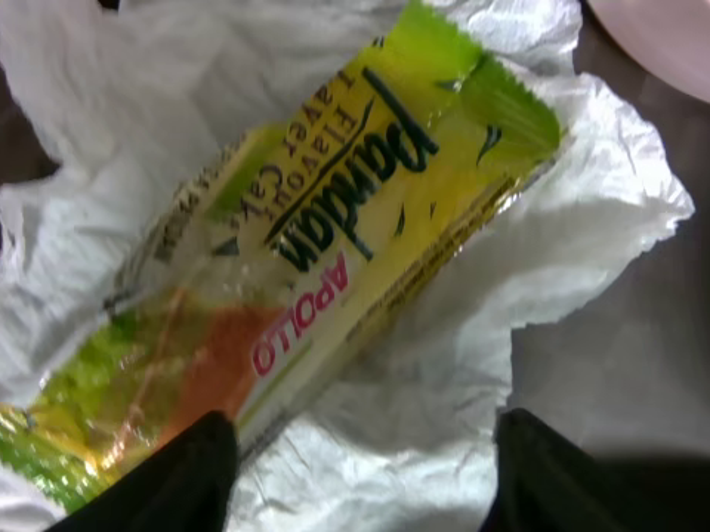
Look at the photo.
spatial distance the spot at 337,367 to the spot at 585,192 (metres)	0.06
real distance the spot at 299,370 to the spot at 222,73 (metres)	0.06
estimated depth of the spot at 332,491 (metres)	0.11
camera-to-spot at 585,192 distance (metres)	0.09
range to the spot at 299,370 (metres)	0.10
